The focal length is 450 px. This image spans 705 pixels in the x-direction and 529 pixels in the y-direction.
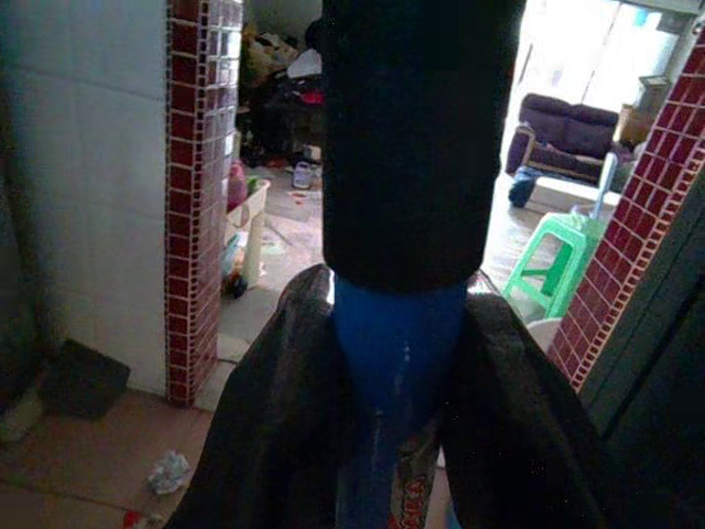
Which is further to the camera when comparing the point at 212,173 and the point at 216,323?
the point at 216,323

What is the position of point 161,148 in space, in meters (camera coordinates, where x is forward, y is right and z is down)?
(0.832, -0.356, -0.205)

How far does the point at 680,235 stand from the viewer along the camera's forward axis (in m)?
0.777

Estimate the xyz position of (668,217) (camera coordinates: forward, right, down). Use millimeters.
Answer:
(792, 557, -72)

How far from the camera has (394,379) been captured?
2.70 inches

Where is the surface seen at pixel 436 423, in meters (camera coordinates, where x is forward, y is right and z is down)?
(0.078, 0.015, 0.029)

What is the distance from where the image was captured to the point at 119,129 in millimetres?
836

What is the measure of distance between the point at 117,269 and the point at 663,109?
3.844ft

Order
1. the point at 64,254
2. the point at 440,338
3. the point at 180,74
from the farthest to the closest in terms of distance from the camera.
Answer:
the point at 64,254
the point at 180,74
the point at 440,338

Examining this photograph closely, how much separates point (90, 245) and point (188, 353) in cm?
31.3

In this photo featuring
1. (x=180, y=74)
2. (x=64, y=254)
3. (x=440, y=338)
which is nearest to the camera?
(x=440, y=338)

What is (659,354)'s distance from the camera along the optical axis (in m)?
0.875

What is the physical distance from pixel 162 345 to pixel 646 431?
105.4 cm

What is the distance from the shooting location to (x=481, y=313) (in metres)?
0.073

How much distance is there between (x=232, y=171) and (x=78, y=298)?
0.480 m

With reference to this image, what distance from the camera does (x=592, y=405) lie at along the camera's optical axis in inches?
37.55

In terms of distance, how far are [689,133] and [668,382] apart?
1.540ft

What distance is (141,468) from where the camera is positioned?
0.943 m

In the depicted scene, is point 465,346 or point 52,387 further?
point 52,387

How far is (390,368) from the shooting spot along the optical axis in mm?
67

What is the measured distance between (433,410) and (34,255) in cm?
113.7

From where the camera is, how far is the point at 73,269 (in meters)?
0.987

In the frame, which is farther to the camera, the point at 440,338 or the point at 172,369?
the point at 172,369
